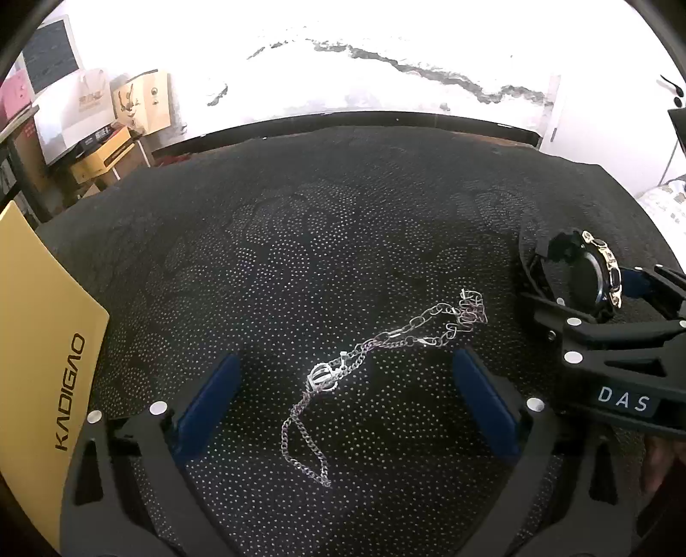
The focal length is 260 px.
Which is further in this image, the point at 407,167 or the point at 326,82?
the point at 326,82

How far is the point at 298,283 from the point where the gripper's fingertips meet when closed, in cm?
4.1

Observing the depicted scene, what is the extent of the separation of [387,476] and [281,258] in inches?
4.97

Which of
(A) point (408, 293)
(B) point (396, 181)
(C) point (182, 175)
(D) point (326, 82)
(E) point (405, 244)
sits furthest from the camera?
(D) point (326, 82)

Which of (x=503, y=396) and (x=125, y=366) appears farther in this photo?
(x=125, y=366)

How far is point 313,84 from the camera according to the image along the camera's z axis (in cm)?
106.0

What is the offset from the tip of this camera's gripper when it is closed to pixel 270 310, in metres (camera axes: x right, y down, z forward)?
(-0.037, -0.018, 0.000)

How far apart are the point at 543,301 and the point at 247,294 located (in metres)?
0.157

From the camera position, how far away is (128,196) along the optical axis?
0.219 m

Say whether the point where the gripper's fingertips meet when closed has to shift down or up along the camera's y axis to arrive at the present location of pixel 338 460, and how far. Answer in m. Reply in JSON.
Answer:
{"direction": "down", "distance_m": 0.040}

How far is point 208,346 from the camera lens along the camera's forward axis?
4.65 inches

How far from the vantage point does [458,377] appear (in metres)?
0.101

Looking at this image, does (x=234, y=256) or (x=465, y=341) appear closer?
(x=465, y=341)

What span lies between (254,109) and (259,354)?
1.430 meters

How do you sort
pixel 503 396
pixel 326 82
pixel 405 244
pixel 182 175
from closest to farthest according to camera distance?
1. pixel 503 396
2. pixel 405 244
3. pixel 182 175
4. pixel 326 82

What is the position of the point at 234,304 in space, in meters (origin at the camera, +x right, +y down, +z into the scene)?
(-0.059, 0.015, 0.133)

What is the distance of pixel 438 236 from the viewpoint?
0.521 ft

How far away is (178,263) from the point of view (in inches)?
5.98

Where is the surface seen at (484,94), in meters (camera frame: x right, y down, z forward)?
(0.815, -1.059, 1.089)

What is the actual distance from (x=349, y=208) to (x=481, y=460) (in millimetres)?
167

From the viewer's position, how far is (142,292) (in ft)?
0.456

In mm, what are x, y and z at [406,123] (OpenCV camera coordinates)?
(351, -861, 1258)

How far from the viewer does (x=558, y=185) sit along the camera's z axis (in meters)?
0.211

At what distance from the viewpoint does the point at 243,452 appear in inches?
3.50

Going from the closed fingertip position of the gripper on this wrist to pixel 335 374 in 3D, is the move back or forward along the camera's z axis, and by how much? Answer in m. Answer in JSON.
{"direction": "back", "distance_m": 0.021}

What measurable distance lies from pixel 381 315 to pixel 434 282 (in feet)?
0.120

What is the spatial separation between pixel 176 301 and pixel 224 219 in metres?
0.071
